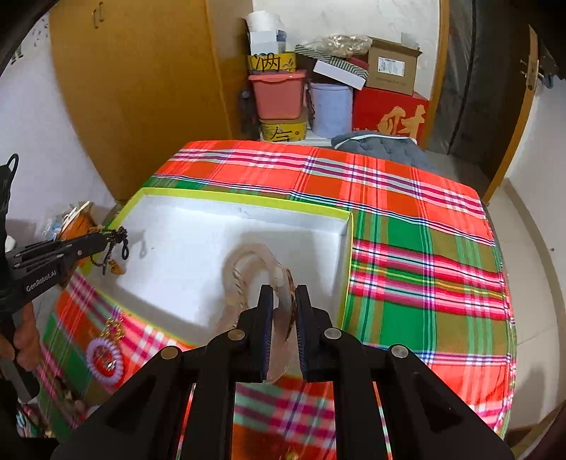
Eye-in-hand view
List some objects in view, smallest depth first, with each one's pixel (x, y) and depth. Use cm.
1. white shallow box: [180, 241], 23.2 cm
2. yellow box: [286, 61], 64.7 cm
3. gray cushion: [401, 150], 71.1 cm
4. pink plastic bin: [280, 96], 73.5 cm
5. light blue bucket: [332, 103], 77.5 cm
6. red box: [384, 111], 82.4 cm
7. yellow box: [281, 130], 84.2 cm

